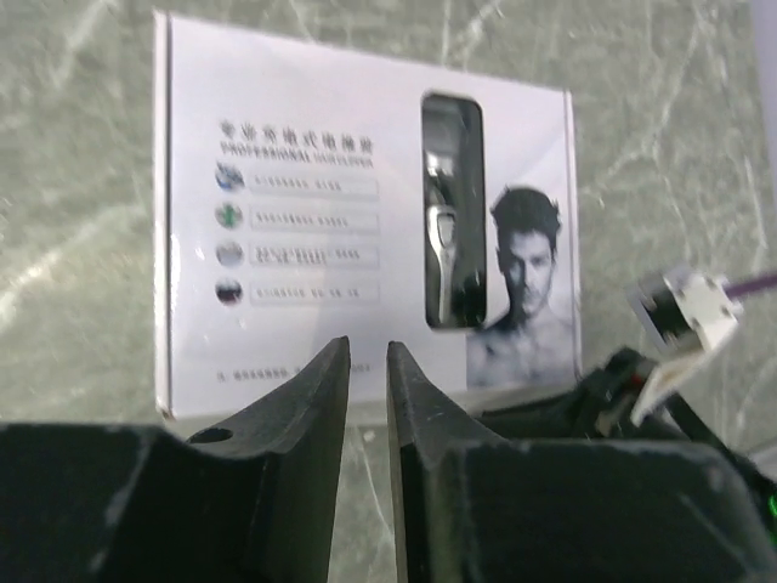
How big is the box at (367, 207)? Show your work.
Real span ≈ 20.6 cm
Opposite edges: (367, 55), (367, 402)
Apparent span = 402 - 55 = 347 px
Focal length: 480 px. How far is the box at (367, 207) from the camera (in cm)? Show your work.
Depth = focal length × real span / apparent span = 480 × 20.6 / 347 = 28.5 cm
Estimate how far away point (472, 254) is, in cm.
30.5
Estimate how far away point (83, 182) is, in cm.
27.8
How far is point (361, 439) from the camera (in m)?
0.337
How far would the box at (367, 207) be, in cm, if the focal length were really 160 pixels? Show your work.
Depth = focal length × real span / apparent span = 160 × 20.6 / 347 = 9.5 cm
